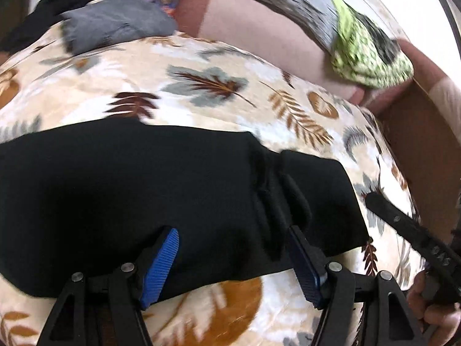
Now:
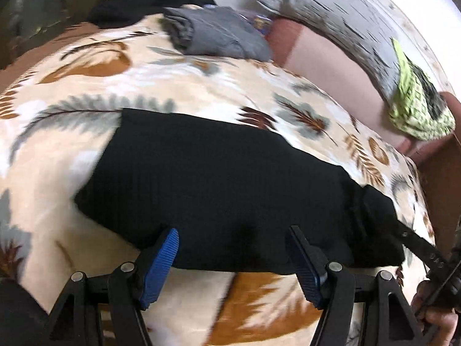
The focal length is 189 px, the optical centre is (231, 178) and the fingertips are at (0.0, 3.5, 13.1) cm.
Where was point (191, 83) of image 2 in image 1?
[59, 89]
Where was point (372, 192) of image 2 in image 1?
[295, 158]
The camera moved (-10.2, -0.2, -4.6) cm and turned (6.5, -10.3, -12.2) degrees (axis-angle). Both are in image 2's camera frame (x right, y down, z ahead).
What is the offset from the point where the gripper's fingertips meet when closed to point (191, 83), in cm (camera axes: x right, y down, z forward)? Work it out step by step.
Same point in image 1: (59, 89)
Lens distortion: too large to triangulate
Depth by eye ~ 23.5 cm
Right of the camera ~ -5.5 cm
Down from the camera ~ -13.1 cm
From the fingertips = (right, down, depth) - fingertips = (-5.5, -13.1, 23.5) - (0.0, 3.5, 13.1) = (-5.5, -16.6, 10.4) cm
Would closing now pinch that exact spot? no
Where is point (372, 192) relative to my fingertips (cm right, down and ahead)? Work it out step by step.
Same point in image 1: (295, 158)
Lens distortion: too large to triangulate
Depth by eye ~ 21.1 cm
Right of the camera ~ 19.8 cm
Down from the camera ~ 2.0 cm
From the fingertips = (right, down, depth) - fingertips = (19.8, 2.0, 21.1) - (0.0, 3.5, 13.1) = (19.8, -1.5, 8.0) cm
Would closing now pinch that exact spot? no
